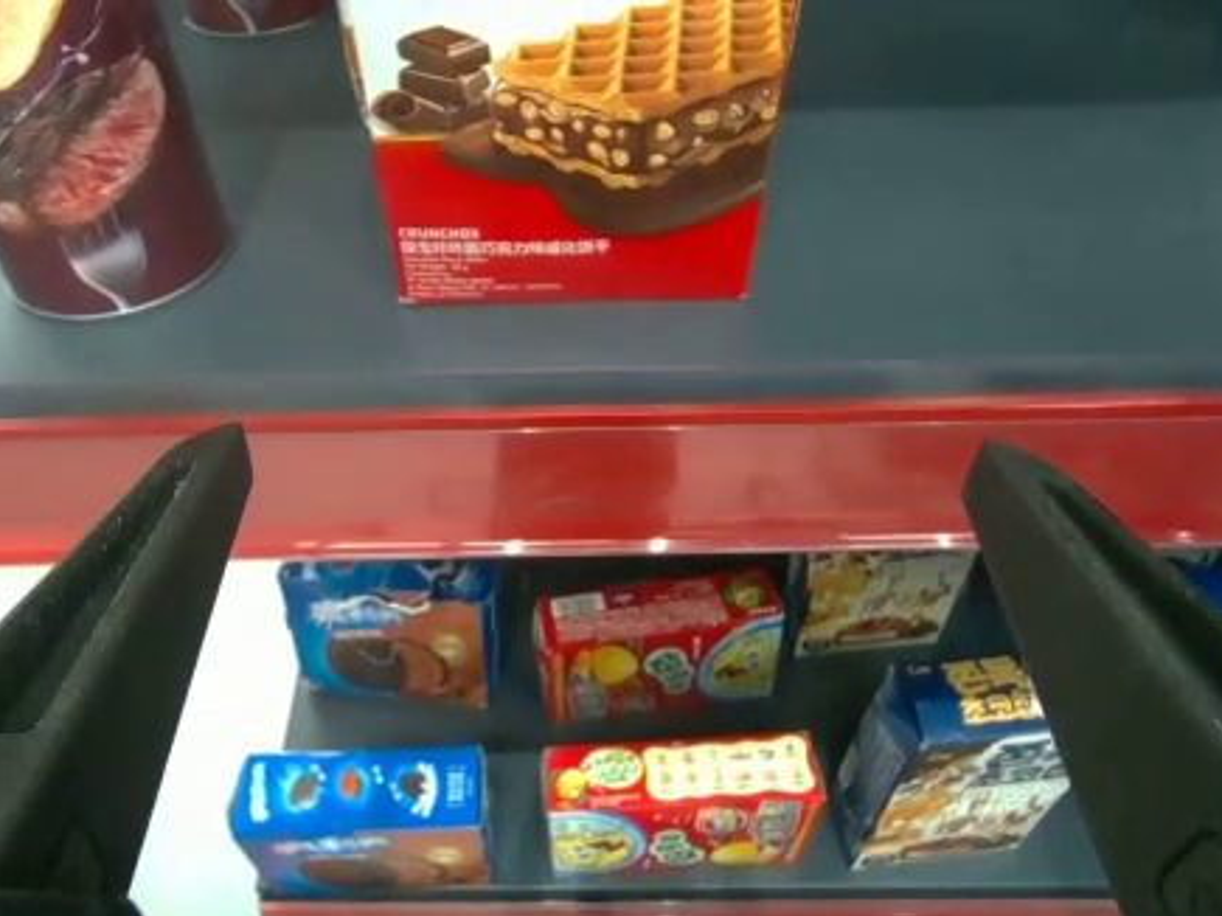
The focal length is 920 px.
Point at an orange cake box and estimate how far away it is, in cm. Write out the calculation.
Position in the image: (712, 799)
Edges: (548, 811), (823, 796)
Apparent size = sqrt((823 - 548)^2 + (811 - 796)^2) = 275 px
Physical size: about 14.9 cm
Distance = focal length * physical size / apparent size = 920 * 14.9 / 275 = 49.8 cm
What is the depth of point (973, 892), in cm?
53.3
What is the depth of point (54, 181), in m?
0.23
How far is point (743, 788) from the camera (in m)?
0.49
